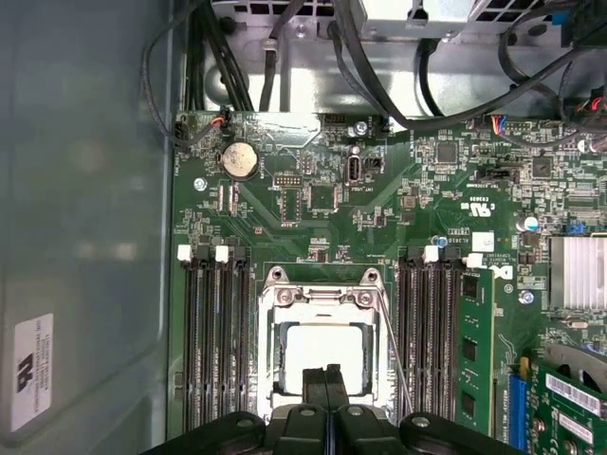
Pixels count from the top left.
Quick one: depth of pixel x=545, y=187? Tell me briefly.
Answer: From the lens, pixel x=545, y=187 is about 0.225m away.
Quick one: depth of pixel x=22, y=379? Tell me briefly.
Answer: From the lens, pixel x=22, y=379 is about 0.105m away.
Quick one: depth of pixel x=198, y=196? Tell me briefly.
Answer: From the lens, pixel x=198, y=196 is about 0.222m away.
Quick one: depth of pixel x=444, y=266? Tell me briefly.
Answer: From the lens, pixel x=444, y=266 is about 0.212m away.
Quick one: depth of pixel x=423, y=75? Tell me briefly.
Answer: From the lens, pixel x=423, y=75 is about 0.229m away.
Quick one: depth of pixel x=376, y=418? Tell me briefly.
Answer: From the lens, pixel x=376, y=418 is about 0.105m away.
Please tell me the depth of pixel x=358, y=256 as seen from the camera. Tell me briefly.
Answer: Relative to the camera, pixel x=358, y=256 sits at a depth of 0.222m.
